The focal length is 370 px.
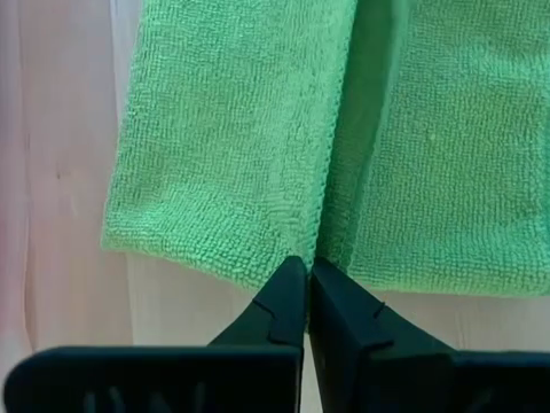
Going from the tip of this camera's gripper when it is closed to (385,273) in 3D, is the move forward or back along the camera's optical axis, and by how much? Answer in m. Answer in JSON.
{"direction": "forward", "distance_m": 0.027}

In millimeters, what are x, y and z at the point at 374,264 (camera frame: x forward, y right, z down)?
(138, 37, 22)

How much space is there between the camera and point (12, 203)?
0.579ft

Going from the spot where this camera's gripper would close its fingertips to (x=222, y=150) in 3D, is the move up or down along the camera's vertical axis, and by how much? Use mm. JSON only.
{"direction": "up", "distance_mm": 43}

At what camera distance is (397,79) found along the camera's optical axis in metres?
0.148

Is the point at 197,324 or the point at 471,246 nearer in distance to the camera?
the point at 471,246

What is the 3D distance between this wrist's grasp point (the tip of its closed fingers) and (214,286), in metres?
0.068

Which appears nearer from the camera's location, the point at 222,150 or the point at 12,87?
the point at 222,150

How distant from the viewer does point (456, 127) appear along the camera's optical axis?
14.2cm

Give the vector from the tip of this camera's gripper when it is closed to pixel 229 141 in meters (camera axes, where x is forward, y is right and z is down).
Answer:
(0.041, -0.028, -0.046)

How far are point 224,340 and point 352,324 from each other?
23 mm

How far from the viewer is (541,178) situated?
0.134m

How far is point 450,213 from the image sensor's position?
13.8 cm

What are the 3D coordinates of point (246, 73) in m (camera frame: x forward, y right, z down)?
(0.153, -0.012, -0.055)

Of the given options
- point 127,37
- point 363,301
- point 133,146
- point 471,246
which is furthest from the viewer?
point 127,37

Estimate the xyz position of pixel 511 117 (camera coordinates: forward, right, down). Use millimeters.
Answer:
(139, 89, -33)

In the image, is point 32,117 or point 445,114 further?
point 32,117

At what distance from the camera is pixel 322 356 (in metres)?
0.084

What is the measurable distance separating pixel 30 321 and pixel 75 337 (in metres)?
0.023

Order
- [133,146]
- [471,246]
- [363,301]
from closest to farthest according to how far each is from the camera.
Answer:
[363,301] < [471,246] < [133,146]

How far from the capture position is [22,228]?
0.574 feet

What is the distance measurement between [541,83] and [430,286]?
3.46 inches

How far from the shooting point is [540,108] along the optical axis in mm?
138

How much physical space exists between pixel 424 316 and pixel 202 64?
0.142m

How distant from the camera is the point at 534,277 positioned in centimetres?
12.4

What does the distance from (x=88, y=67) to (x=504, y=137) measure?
186 millimetres

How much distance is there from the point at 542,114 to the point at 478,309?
8.1 centimetres
